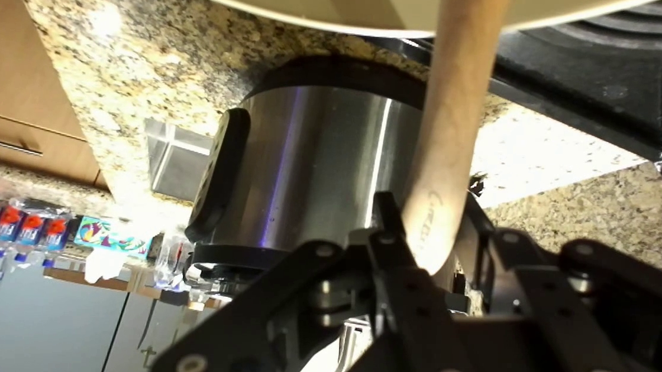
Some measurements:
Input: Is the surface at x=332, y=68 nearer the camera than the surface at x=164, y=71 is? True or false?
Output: True
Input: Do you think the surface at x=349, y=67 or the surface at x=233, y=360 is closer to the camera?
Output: That would be the surface at x=233, y=360.
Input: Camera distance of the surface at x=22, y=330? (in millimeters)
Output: Its depth is about 4342mm.
